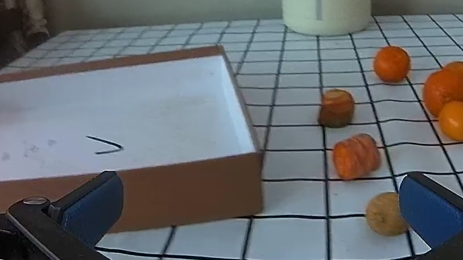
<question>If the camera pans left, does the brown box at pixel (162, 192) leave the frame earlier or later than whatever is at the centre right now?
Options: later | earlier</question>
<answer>later</answer>
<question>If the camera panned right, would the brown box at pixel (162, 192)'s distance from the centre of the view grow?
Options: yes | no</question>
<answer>yes</answer>
